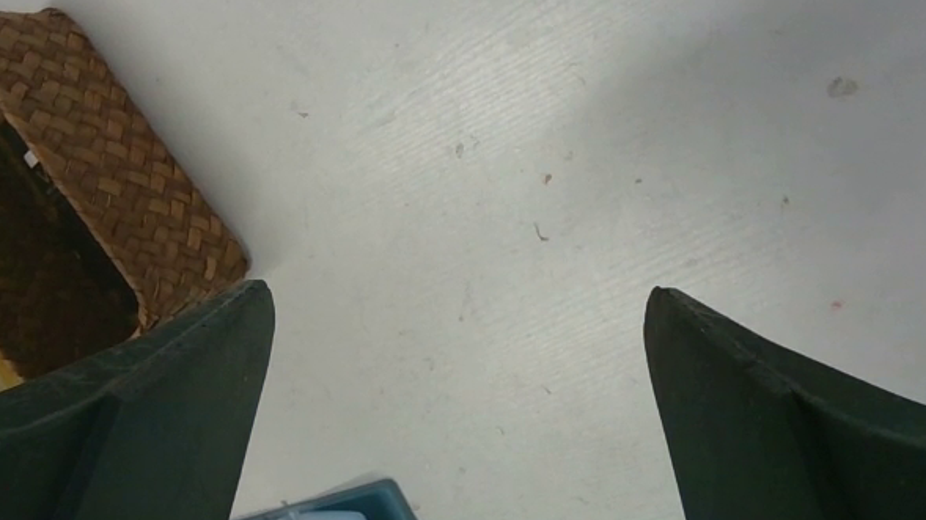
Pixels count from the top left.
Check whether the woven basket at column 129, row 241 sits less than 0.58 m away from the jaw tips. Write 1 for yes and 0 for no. 1
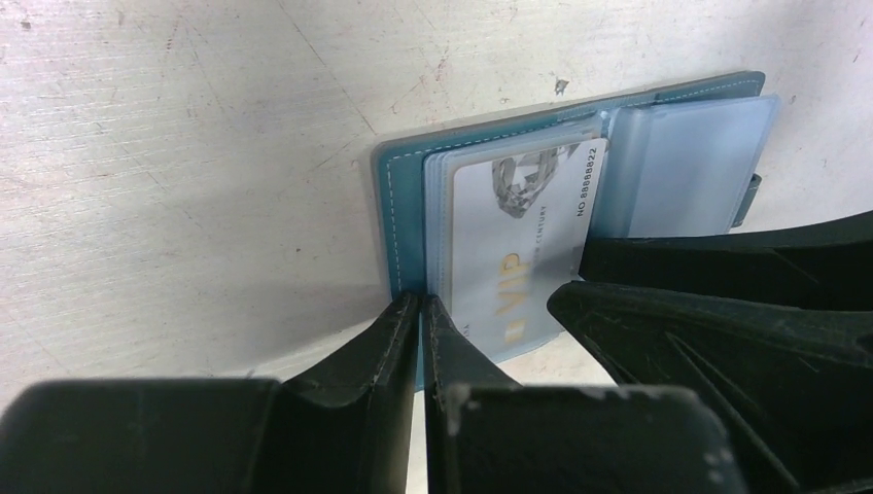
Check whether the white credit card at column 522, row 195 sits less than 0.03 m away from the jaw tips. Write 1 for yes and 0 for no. 0
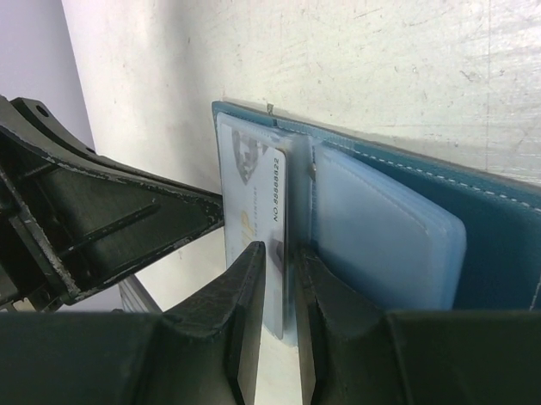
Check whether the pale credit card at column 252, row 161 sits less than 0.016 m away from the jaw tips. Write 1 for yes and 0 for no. 0
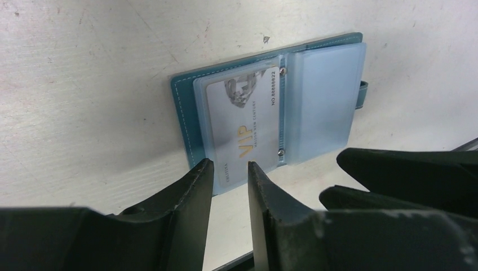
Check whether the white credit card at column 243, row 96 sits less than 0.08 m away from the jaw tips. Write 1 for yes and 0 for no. 1
